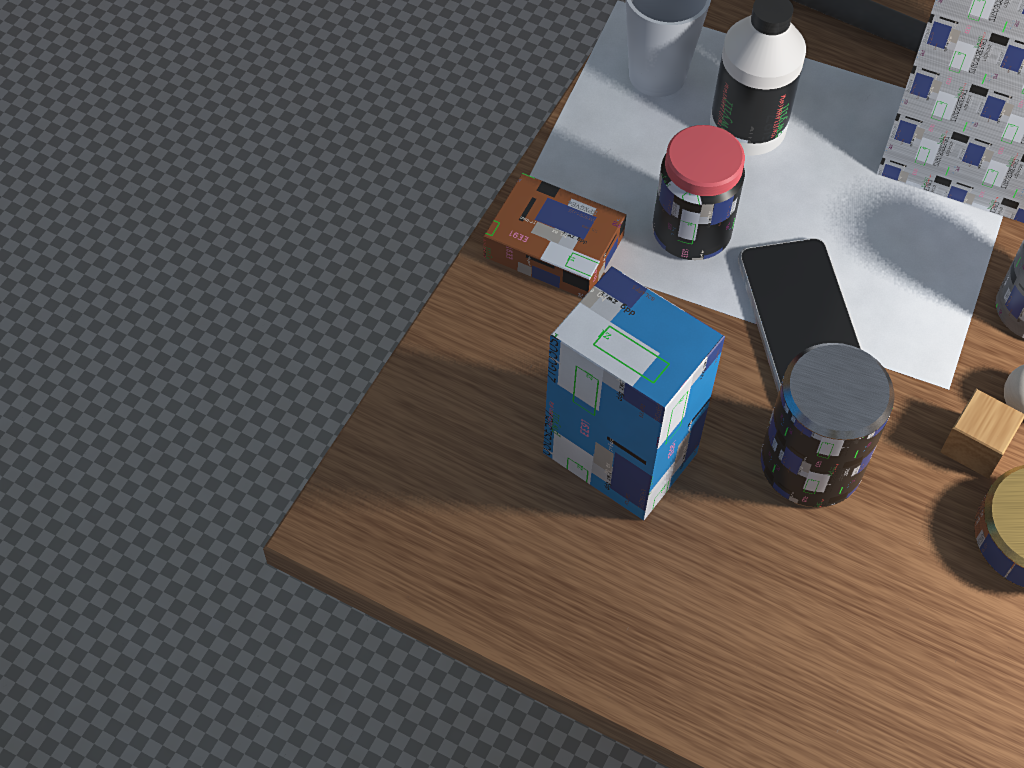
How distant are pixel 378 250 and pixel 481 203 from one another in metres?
0.152

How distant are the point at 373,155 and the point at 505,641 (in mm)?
1178

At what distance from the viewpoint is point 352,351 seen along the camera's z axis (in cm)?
199.8

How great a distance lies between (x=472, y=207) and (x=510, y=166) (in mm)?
84

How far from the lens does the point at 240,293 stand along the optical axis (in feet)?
6.691

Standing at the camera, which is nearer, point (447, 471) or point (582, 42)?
point (447, 471)

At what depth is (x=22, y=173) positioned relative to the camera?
2130mm

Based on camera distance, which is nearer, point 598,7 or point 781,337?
point 781,337

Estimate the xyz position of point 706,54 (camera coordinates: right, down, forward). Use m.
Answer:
(0.163, -0.277, 1.356)

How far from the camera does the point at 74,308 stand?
2.025 meters

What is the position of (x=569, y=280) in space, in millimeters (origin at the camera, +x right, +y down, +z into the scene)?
(43, -78, 1219)

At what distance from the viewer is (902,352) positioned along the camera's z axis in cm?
121.0

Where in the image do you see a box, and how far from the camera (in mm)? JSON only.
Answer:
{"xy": [628, 391], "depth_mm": 1012}

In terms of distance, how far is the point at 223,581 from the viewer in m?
1.842

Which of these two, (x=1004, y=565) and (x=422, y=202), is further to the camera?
(x=422, y=202)

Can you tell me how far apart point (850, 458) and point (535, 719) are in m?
0.782

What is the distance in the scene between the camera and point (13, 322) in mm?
2014

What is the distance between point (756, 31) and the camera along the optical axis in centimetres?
121.0

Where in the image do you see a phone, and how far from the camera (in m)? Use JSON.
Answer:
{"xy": [795, 300], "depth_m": 1.223}
